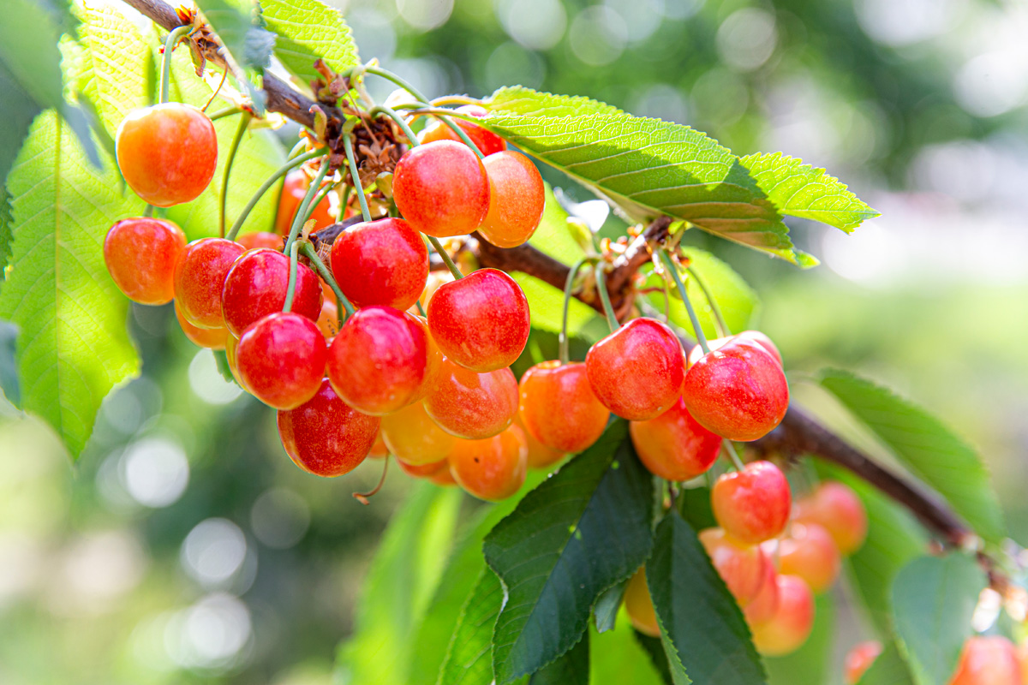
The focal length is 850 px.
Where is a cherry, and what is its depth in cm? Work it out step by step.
Pixel: (379, 360)
Edges: (363, 412), (394, 309)
Apparent size = sqrt((394 - 363)^2 + (412 - 309)^2) = 108 px
Actual size: about 2.0 cm
Distance from the camera = focal length * actual size / apparent size = 850 * 2.0 / 108 = 15.7 cm
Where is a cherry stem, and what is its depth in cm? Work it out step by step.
Pixel: (230, 169)
Edges: (218, 235), (243, 112)
Apparent size = sqrt((243 - 218)^2 + (235 - 112)^2) = 126 px
Actual size: about 3.1 cm
Distance from the camera = focal length * actual size / apparent size = 850 * 3.1 / 126 = 20.9 cm
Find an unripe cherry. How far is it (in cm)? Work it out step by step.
Pixel: (480, 319)
Edges: (428, 304), (528, 335)
Apparent size = sqrt((528 - 428)^2 + (335 - 304)^2) = 105 px
Actual size: about 2.1 cm
Distance from the camera = focal length * actual size / apparent size = 850 * 2.1 / 105 = 17.0 cm
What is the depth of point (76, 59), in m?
0.199
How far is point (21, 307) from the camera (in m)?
0.209
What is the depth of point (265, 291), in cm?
16.7
